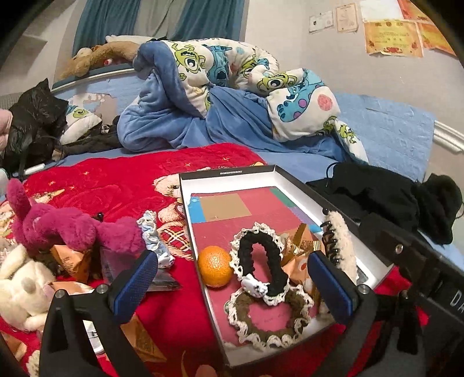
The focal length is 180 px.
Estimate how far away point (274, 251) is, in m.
0.166
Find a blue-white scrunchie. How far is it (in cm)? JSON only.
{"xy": [155, 237], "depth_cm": 15.7}
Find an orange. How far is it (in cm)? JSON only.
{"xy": [215, 266], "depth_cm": 14.3}
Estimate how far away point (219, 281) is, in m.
0.142
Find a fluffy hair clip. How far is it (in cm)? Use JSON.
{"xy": [340, 243], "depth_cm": 16.1}
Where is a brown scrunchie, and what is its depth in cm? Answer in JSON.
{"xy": [269, 319], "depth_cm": 12.9}
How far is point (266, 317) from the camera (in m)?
0.131
